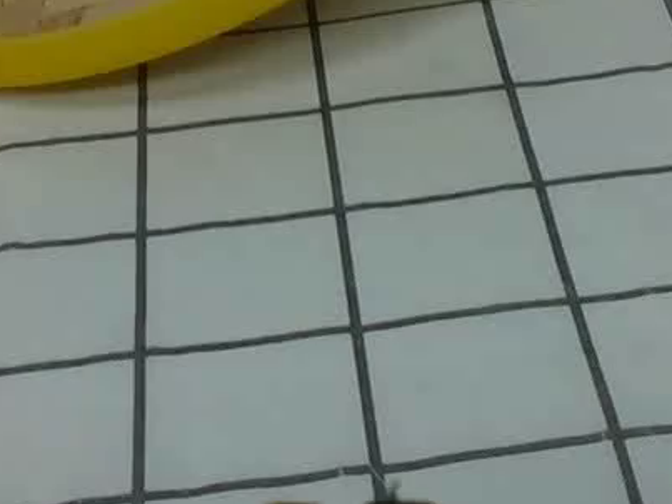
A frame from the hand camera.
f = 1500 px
Need the farther of the surface at [119, 461] and the surface at [402, 67] from the camera. The surface at [402, 67].
Let me know the depth of the surface at [285, 70]. Answer in cm. 39.9 cm.
Hey, which is nearer the camera, the surface at [467, 476] or the surface at [659, 227]? The surface at [467, 476].
